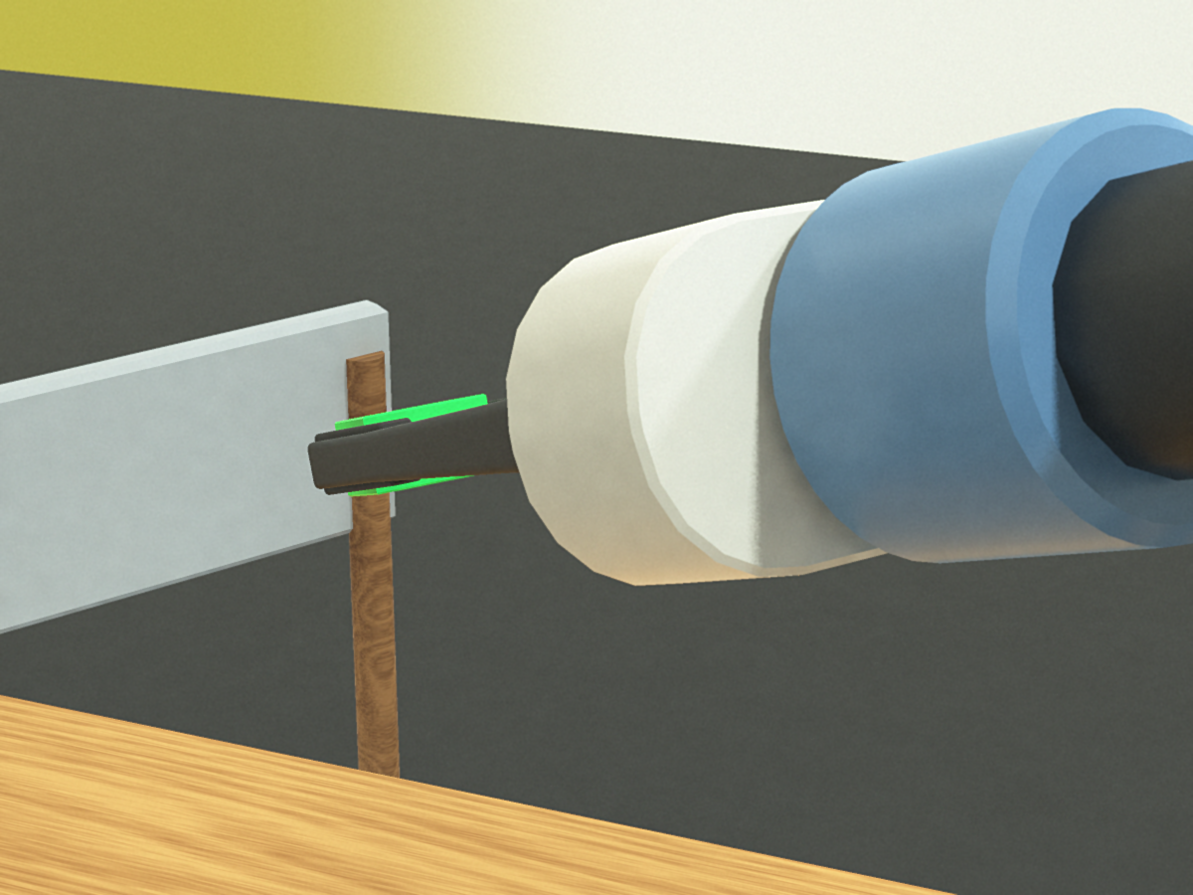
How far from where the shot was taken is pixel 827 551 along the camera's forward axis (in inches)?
16.53

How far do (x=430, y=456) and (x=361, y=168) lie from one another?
5.007 m

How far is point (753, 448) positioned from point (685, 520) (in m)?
0.017

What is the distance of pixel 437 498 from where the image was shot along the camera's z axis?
148.32 inches

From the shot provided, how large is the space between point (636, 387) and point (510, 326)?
4.092 metres

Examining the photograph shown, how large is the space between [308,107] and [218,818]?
16.511ft

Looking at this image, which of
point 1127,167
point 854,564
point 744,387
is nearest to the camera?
point 1127,167

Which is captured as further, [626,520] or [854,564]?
[854,564]

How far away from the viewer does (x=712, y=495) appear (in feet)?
1.341

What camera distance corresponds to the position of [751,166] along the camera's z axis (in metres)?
5.450

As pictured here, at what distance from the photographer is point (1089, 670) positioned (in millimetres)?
3233

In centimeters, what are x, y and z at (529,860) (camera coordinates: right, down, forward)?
(-2.4, 14.9, 98.6)

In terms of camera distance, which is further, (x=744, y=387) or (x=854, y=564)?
(x=854, y=564)

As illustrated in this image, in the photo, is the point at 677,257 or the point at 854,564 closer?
the point at 677,257

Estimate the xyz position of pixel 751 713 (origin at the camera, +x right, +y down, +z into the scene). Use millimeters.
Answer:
(177, 305, 3131)

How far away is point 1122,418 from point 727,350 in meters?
0.067

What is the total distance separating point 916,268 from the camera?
38.7 cm

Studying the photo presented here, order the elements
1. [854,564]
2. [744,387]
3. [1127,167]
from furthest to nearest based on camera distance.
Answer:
1. [854,564]
2. [744,387]
3. [1127,167]

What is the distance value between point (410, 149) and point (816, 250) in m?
5.236

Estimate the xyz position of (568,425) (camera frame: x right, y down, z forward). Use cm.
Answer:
(-0.4, -0.3, 41.6)

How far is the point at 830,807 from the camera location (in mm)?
2916

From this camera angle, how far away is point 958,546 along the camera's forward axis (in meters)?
0.408

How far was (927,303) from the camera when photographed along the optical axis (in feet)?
1.258
